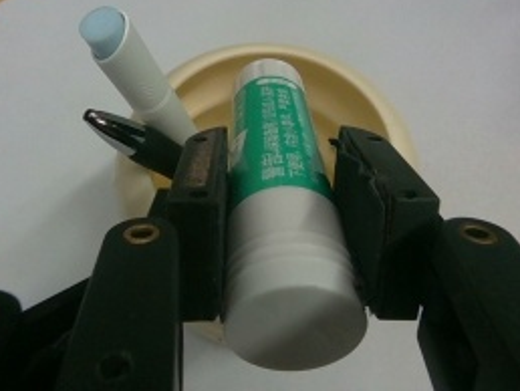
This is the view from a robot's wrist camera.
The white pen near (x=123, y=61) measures 0.01 metres across.
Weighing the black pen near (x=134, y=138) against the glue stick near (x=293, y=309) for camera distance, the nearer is the glue stick.
